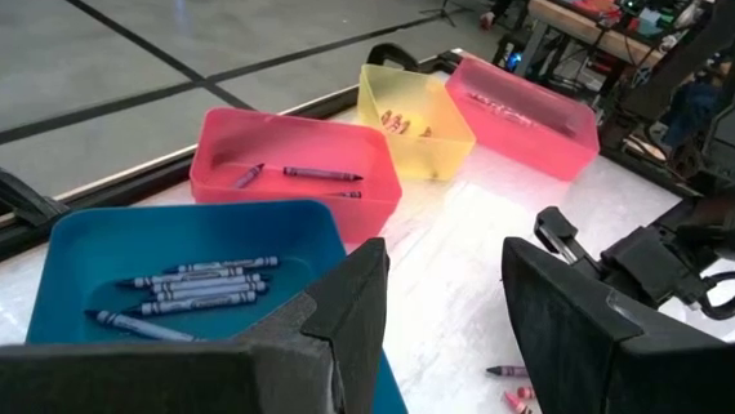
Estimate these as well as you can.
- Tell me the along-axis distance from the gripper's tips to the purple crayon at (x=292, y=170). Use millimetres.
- 335 mm
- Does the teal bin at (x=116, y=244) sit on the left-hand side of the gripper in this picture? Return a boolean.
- True
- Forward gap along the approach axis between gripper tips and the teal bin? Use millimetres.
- 169 mm
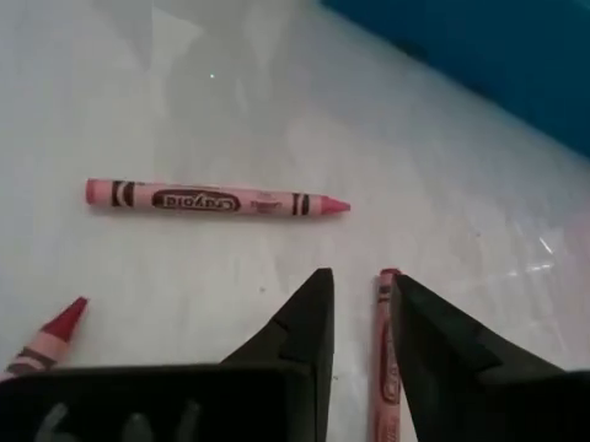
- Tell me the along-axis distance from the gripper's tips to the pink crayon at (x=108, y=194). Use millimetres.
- 24 mm
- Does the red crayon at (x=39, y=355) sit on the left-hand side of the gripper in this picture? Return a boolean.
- True
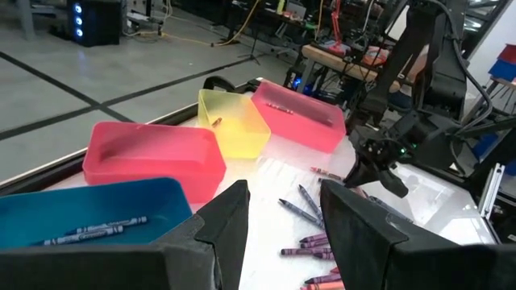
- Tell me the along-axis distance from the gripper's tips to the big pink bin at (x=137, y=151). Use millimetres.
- 313 mm
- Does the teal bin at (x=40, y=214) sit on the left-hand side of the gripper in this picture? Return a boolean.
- True
